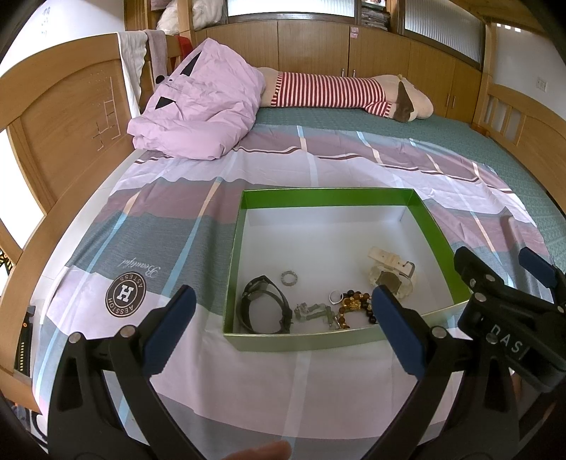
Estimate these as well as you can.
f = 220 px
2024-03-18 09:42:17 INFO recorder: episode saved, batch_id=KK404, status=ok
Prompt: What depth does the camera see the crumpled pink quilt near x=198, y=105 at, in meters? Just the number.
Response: 0.528

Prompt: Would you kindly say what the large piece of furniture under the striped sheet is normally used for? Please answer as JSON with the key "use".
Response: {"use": "sleeping"}

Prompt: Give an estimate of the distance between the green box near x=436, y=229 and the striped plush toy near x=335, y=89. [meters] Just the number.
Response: 0.867

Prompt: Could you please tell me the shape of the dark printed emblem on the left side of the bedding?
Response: Round

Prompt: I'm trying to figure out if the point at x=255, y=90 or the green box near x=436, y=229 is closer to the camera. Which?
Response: green box near x=436, y=229

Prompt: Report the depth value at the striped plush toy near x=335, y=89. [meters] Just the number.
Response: 0.847

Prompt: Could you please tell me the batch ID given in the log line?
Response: KK404

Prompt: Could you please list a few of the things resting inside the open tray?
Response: Black band, small rings, brown beads, beige item

